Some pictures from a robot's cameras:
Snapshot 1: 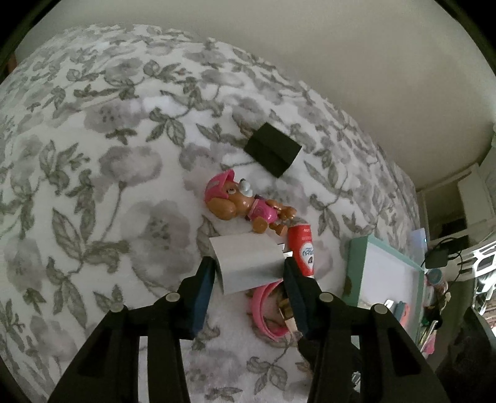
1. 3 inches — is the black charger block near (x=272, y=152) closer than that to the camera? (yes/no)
no
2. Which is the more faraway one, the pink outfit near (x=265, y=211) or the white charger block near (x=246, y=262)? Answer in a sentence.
Between the pink outfit near (x=265, y=211) and the white charger block near (x=246, y=262), the more distant from the lens is the pink outfit.
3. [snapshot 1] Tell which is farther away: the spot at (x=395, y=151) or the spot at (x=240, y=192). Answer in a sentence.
Comparing the spot at (x=395, y=151) with the spot at (x=240, y=192), the object at greater depth is the spot at (x=395, y=151).
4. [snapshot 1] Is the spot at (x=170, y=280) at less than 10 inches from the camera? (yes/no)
yes
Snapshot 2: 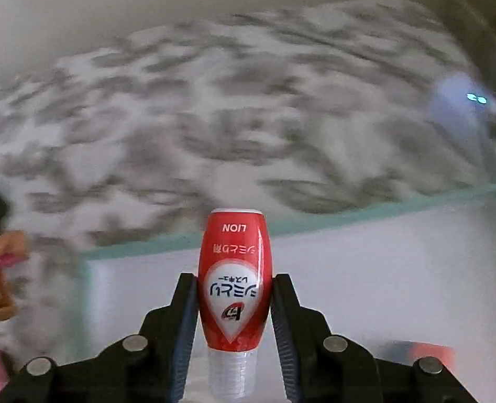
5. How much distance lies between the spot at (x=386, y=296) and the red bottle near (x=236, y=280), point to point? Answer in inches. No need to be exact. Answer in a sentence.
A straight line from the spot at (x=386, y=296) to the red bottle near (x=236, y=280) would be 5 inches long.
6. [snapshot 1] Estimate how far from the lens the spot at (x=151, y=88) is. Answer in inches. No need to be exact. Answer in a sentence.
From where the picture was taken, the spot at (x=151, y=88) is about 7 inches away.
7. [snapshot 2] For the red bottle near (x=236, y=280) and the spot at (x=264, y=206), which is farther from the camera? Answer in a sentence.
Of the red bottle near (x=236, y=280) and the spot at (x=264, y=206), the one sitting further away is the spot at (x=264, y=206).
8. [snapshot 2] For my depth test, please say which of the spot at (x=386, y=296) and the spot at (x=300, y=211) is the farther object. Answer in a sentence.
Of the spot at (x=386, y=296) and the spot at (x=300, y=211), the one farther from the camera is the spot at (x=300, y=211).
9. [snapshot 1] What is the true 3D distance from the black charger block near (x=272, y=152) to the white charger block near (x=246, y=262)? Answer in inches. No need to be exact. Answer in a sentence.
The 3D distance between the black charger block near (x=272, y=152) and the white charger block near (x=246, y=262) comes to 5 inches.
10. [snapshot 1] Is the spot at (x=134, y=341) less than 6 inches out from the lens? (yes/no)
yes
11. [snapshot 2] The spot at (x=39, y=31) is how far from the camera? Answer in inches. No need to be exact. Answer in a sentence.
The camera sees the spot at (x=39, y=31) at a depth of 14 inches.
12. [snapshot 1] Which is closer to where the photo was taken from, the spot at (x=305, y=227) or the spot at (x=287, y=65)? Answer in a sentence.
Looking at the spot at (x=305, y=227) and the spot at (x=287, y=65), what sits nearer the lens is the spot at (x=305, y=227).
